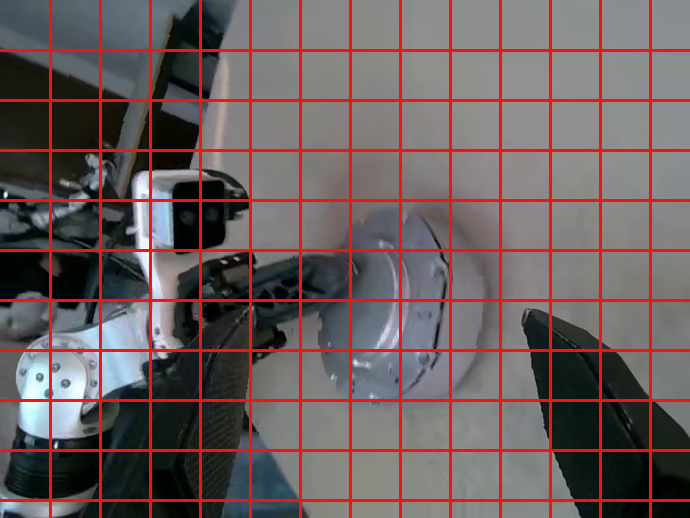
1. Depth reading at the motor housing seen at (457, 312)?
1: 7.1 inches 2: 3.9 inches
1
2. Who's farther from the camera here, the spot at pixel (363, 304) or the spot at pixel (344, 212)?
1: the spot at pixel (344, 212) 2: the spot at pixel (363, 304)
1
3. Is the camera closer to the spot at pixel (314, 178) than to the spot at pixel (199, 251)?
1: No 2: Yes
1
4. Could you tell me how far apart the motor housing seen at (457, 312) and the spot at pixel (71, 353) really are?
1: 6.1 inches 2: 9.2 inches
2
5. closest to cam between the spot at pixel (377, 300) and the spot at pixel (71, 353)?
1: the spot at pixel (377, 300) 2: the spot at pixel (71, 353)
1
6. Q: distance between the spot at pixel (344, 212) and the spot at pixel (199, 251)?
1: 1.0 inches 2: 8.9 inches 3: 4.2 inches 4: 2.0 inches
3
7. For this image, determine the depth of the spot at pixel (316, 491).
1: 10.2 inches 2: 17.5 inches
1
